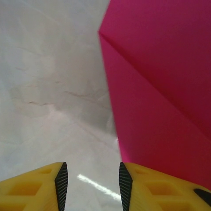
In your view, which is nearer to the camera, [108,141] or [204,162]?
[204,162]

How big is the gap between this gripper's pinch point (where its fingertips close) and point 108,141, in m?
0.03

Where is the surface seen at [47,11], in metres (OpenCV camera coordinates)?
(-0.038, -0.062, 0.111)

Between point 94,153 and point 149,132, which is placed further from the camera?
point 94,153

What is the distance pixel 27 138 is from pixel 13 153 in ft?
0.11

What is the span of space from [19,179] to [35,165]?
0.10 meters

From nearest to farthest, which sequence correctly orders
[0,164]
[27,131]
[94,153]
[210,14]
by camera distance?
[210,14] < [94,153] < [27,131] < [0,164]

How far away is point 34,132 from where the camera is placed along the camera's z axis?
146 mm

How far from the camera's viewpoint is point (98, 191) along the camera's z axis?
13.1 cm

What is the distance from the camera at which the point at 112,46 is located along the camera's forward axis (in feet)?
0.32

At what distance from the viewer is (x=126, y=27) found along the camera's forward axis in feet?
0.30

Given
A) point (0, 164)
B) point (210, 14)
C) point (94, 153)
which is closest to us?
point (210, 14)

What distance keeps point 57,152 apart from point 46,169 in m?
0.06

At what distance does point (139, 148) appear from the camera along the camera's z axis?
4.22 inches

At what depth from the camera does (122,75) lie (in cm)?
10.0

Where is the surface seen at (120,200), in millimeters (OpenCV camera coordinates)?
(11, 68, 124)

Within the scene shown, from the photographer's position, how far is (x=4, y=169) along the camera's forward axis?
0.18 meters

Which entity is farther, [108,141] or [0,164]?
[0,164]

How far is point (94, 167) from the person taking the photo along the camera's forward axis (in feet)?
0.41

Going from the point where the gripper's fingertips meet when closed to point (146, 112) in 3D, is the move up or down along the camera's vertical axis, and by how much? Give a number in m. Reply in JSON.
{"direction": "up", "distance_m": 0.031}

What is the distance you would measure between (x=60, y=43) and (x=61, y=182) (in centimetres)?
8.5

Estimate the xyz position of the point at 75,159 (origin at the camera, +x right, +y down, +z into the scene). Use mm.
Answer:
(-23, 42, 132)

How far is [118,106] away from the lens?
0.11 metres

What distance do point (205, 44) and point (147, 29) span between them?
0.03m

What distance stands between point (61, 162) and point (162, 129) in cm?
5.7

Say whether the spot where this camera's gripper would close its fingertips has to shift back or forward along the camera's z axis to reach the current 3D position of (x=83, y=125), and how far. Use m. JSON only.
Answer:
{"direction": "forward", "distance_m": 0.029}

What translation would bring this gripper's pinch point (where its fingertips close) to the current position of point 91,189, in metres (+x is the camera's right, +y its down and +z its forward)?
(-0.004, 0.030, 0.041)
